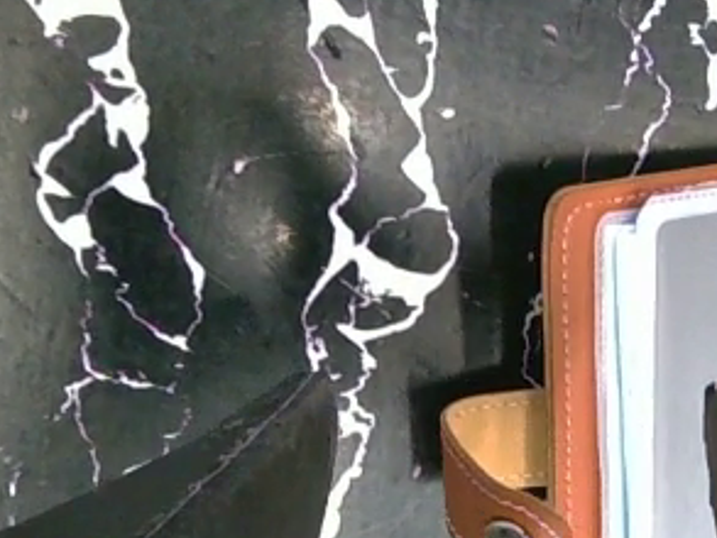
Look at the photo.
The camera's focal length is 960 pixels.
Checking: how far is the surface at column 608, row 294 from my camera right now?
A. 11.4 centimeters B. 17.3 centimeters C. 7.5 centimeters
B. 17.3 centimeters

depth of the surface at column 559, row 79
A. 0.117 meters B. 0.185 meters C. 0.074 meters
B. 0.185 meters

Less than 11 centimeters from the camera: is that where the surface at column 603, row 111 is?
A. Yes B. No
B. No

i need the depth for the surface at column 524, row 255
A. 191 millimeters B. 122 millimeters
A. 191 millimeters

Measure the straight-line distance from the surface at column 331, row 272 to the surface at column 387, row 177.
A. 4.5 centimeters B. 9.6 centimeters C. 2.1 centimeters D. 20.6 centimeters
C. 2.1 centimeters

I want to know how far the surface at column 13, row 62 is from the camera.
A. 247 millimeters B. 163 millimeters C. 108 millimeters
B. 163 millimeters

